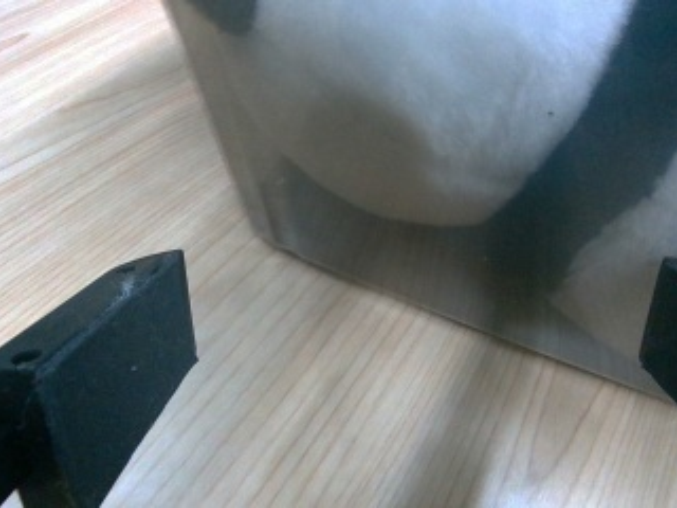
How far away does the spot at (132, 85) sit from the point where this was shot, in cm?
Estimated at 21.4 centimetres.

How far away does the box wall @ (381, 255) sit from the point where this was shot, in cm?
Estimated at 13.5 centimetres.

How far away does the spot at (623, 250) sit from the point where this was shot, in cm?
Estimated at 8.7 centimetres.

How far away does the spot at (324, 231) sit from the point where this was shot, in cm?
Estimated at 14.3 centimetres.

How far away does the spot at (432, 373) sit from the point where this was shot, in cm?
Estimated at 14.3 centimetres.

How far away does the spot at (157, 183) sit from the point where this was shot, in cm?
Estimated at 18.3 centimetres.

